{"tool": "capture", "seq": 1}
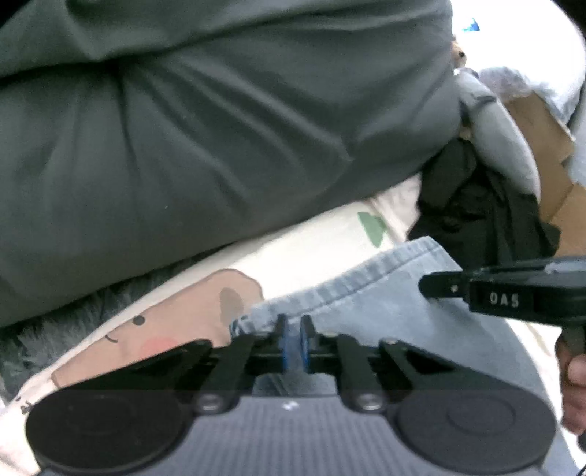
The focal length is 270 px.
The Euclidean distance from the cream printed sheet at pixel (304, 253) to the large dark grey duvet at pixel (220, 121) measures 15.5 cm.
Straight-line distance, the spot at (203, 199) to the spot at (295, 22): 16.9 cm.
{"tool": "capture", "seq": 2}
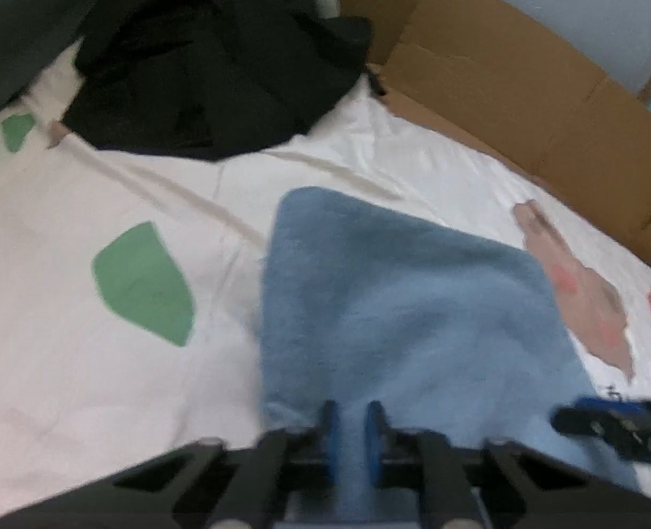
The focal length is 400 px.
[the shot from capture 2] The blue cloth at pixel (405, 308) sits 17.8 cm from the camera.
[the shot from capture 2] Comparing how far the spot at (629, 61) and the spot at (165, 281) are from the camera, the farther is the spot at (629, 61).
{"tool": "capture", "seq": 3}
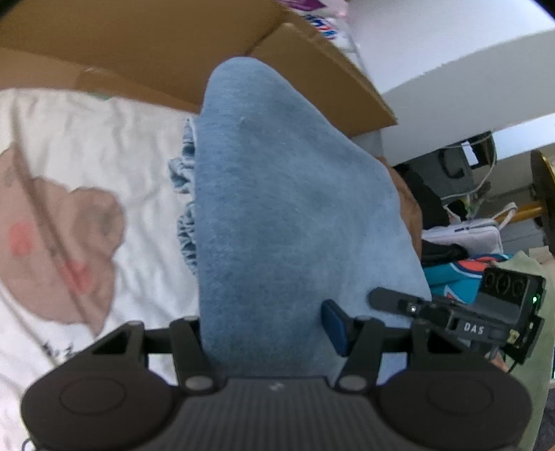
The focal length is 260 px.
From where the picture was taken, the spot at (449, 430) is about 3.4 cm away.
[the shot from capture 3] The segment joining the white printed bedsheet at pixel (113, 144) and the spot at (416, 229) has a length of 54.7 cm.
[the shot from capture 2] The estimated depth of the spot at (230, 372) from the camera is 19.4 cm.
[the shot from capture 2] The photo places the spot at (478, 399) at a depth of 16.7 cm.
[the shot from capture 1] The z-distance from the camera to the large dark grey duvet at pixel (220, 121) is 18.8 cm.
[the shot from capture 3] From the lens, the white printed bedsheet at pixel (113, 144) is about 25.9 cm away.
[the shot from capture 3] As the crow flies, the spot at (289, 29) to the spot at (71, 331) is 40.4 cm.
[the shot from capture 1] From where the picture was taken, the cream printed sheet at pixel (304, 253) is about 28.3 cm away.
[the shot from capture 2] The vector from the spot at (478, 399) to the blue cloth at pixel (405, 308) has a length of 5.5 cm.
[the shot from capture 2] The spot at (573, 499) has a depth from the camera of 5.7 cm.
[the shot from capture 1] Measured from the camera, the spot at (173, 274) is 22.7 cm away.
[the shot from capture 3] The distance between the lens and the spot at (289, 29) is 25.3 cm.
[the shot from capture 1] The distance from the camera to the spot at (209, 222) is 22.6 cm.
